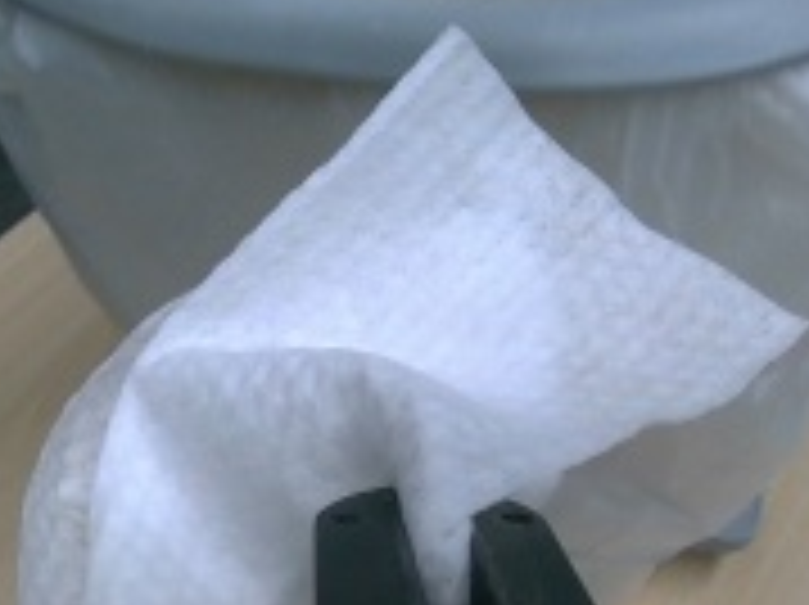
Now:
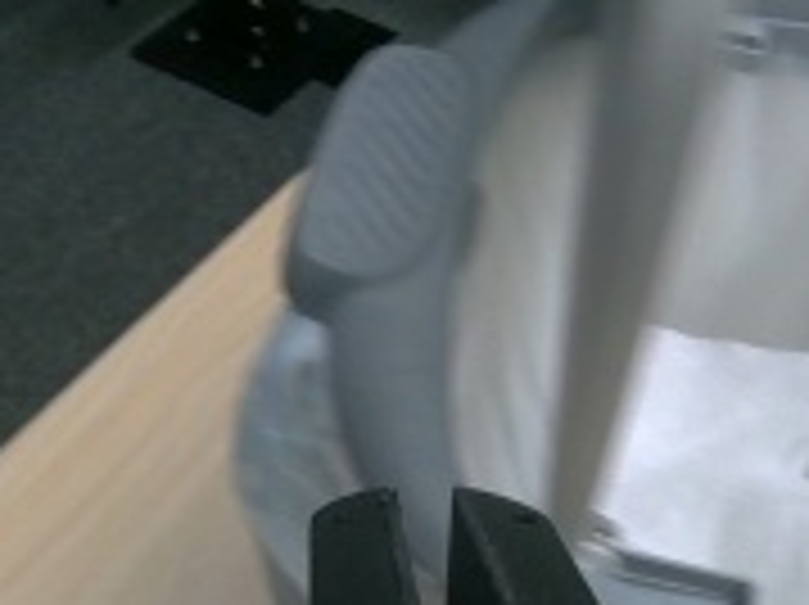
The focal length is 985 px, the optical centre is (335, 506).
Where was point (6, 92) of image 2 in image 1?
hidden
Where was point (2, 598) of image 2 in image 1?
out of view
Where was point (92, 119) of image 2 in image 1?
hidden
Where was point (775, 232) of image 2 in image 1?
out of view
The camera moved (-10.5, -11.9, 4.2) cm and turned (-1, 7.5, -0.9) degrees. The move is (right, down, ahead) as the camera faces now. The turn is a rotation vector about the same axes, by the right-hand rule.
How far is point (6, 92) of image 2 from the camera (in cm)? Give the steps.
Same point in image 1: hidden, so can't triangulate
Depth by eye ~ 167.4 cm
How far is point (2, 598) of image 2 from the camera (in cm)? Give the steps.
Same point in image 1: out of view, so can't triangulate
Depth by eye ~ 41.0 cm
